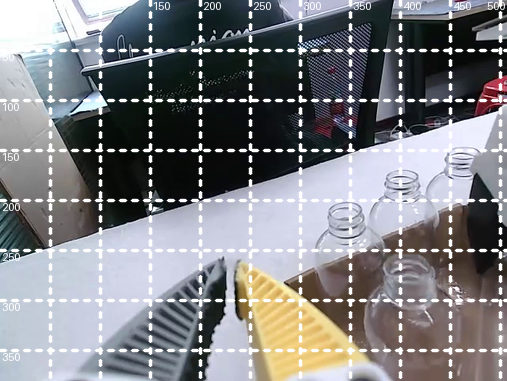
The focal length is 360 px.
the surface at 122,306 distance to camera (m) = 0.365
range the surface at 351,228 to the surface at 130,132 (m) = 0.534
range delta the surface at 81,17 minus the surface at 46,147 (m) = 0.867
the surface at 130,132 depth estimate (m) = 0.658
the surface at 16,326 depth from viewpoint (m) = 0.377
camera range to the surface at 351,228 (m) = 0.230
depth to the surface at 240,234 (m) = 0.427
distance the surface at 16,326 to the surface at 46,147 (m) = 1.378
